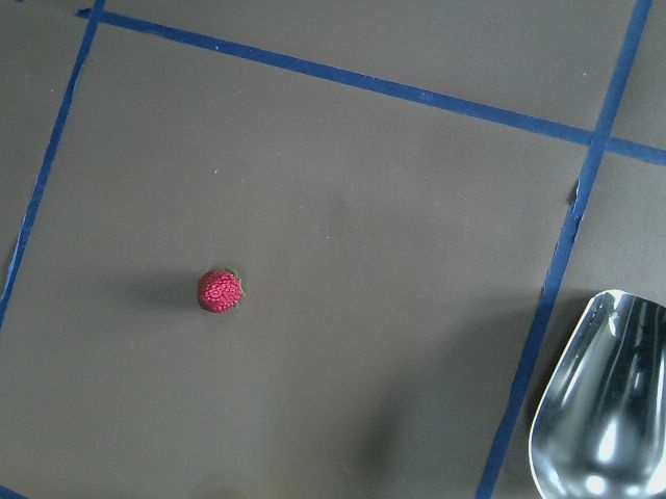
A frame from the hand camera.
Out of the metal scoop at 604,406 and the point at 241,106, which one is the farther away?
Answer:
point at 241,106
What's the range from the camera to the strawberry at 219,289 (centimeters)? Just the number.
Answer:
34.3
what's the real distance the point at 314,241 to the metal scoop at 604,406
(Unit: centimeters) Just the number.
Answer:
22.0
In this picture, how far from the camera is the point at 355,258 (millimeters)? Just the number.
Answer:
354
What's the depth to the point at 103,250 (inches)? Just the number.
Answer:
15.3
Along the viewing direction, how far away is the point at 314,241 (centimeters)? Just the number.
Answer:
36.0
